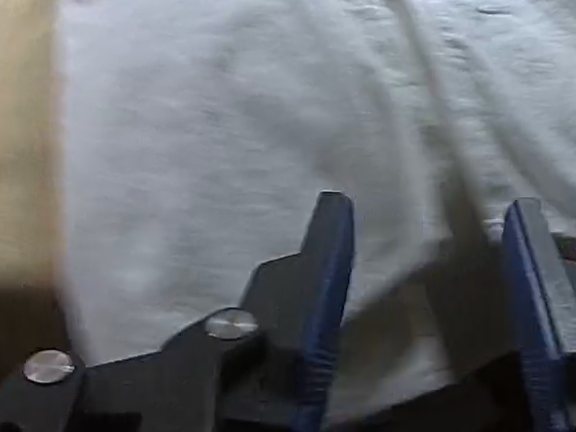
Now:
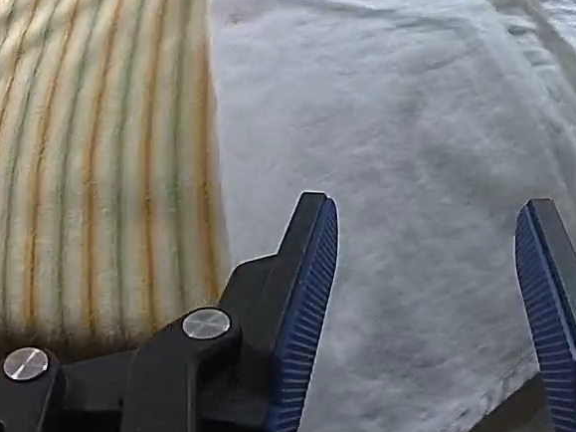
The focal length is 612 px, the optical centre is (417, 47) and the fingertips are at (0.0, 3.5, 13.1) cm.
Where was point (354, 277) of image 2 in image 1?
[158, 216]
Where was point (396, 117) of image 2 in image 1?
[207, 72]
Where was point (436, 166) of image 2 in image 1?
[245, 114]
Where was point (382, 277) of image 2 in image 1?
[184, 215]
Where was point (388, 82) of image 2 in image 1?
[202, 41]
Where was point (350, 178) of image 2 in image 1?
[159, 128]
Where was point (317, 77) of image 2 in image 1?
[141, 42]
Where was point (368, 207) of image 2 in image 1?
[174, 153]
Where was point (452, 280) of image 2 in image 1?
[256, 219]
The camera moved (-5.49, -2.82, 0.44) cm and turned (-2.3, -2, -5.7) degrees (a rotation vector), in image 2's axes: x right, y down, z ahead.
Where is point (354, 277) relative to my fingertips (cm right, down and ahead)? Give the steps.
In image 1: (158, 216)
Lens distortion: too large to triangulate
Depth ≈ 15.5 cm
Right of the camera ≈ -1.7 cm
Down from the camera ≈ 6.2 cm
From the fingertips = (right, down, depth) - fingertips = (-1.7, 6.2, 15.5) - (0.0, 3.5, 13.1) = (-1.7, 2.7, 2.4) cm
Would the fingertips close on that exact spot? no
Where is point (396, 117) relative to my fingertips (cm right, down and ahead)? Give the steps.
In image 1: (207, 72)
Lens distortion: small
With the camera's turn undone = (207, 72) rotated by (2.3, 2, 5.7) degrees = (230, 28)
Parallax in x = 230 - 396 = -166 px
Pixels from centre = 230 - 417 = -187 px
Depth = (focal length × move right - pixels from centre × move ahead) / parallax = (612 × (-5.49) - (-187) × 0.44) / (-166) = (-3359.88 - (-82.28)) / (-166) = -3277.6 / (-166) = 19.7 cm
Right of the camera = (x - centre x) × depth / focal length = (396 - 417) × 19.7 / 612 = -0.7 cm
Down from the camera = (y - centre y) × depth / focal length = (117 - 47) × 19.7 / 612 = 2.3 cm
From the fingertips = (right, down, depth) - fingertips = (-0.7, 2.3, 19.7) - (0.0, 3.5, 13.1) = (-0.7, -1.2, 6.6) cm
Would the fingertips close on that exact spot? no
